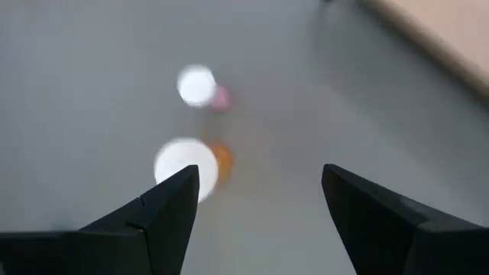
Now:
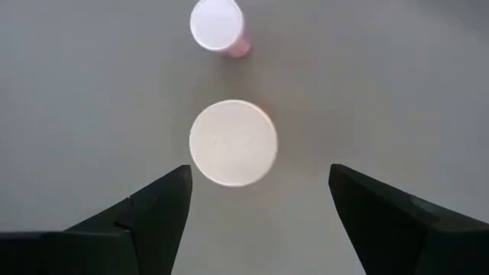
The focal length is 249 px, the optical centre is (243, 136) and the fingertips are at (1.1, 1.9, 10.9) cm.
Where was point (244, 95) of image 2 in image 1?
[213, 137]
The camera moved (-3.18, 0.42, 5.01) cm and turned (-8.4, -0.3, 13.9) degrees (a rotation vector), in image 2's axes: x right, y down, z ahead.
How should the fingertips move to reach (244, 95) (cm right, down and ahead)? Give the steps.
In image 1: (213, 137)
Lens distortion: small
With the camera's turn undone = (213, 137) rotated by (8.4, 0.3, -13.9) degrees = (211, 108)
Shift in x = 211 − 244 = -33 px
Pixels from centre = 211 − 243 = -32 px
Depth = (focal length × move right − pixels from centre × move ahead) / shift = (249 × (-3.18) − (-32) × 5.01) / (-33) = (-791.82 − (-160.32)) / (-33) = -631.5 / (-33) = 19.1 cm
Right of the camera = (x − centre x) × depth / focal length = (244 − 243) × 19.1 / 249 = 0.1 cm
Down from the camera = (y − centre y) × depth / focal length = (95 − 136) × 19.1 / 249 = -3.1 cm
Offset = (right, down, depth) − fingertips = (0.1, -3.1, 19.1) − (1.1, 1.9, 10.9) = (-1.0, -5.0, 8.2) cm
Between the fingers? no
